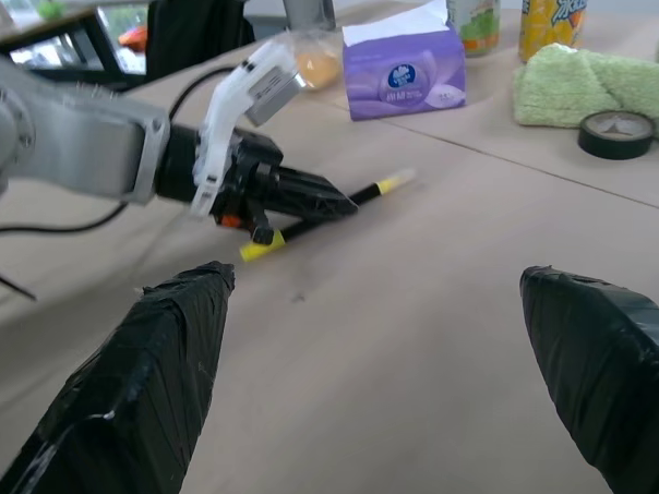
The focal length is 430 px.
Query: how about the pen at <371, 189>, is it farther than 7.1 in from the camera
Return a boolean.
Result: true
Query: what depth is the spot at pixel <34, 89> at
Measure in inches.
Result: 8.7
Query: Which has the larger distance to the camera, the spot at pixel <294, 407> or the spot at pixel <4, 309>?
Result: spot at pixel <4, 309>
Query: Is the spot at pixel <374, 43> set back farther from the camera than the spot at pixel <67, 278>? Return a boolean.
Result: true
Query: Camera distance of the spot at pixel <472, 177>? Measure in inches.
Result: 13.0
